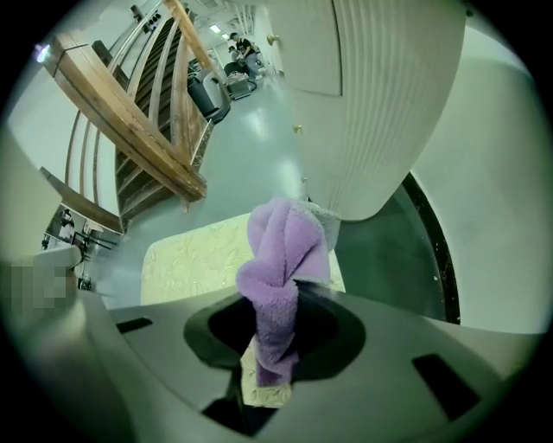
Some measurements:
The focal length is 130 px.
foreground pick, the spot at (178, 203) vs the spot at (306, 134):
the spot at (306, 134)
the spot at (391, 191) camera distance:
34.6 centimetres
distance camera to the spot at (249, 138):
103.0 centimetres
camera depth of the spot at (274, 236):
9.5 centimetres
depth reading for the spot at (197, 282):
13.6 centimetres
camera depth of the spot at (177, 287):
14.0 centimetres
